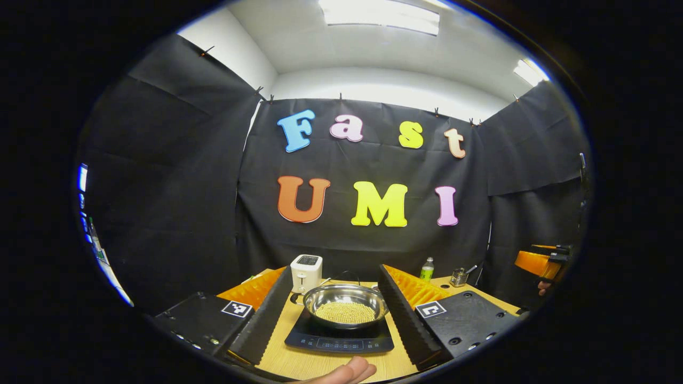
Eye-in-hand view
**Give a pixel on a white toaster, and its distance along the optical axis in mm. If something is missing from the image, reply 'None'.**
<306, 272>, 585 millimeters

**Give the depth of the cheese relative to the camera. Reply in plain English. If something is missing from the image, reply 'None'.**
None

